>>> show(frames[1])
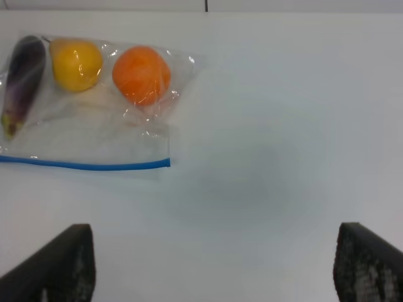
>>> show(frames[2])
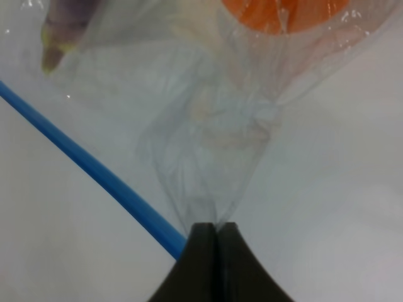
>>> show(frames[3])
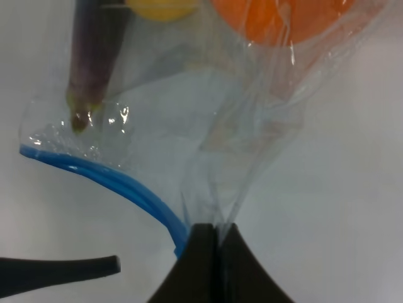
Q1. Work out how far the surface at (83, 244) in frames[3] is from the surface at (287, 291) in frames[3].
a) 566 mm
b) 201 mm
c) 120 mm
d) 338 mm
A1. b)

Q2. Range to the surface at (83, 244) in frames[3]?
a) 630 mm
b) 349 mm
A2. b)

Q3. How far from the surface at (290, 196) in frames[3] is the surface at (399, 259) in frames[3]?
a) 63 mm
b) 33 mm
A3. a)

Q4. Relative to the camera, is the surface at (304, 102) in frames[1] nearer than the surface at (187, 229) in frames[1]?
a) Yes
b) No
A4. b)

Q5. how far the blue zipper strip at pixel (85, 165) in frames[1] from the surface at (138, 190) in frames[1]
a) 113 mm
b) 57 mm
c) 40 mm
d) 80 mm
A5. d)

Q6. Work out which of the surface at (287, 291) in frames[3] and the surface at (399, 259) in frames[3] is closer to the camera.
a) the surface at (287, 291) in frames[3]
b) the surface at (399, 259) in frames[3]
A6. b)

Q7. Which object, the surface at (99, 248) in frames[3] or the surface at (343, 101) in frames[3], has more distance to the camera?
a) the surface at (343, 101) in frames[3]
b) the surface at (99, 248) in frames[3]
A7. b)

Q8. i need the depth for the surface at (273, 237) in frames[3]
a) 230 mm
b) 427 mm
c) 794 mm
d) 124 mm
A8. a)

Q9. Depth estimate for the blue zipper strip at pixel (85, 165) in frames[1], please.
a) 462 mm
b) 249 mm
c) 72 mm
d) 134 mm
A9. a)

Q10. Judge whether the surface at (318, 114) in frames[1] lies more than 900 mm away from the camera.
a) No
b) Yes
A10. a)

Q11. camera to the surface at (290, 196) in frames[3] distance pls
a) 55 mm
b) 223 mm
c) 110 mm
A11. b)

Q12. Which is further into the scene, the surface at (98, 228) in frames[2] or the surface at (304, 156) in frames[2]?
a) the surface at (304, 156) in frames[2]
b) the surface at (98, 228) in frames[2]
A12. b)

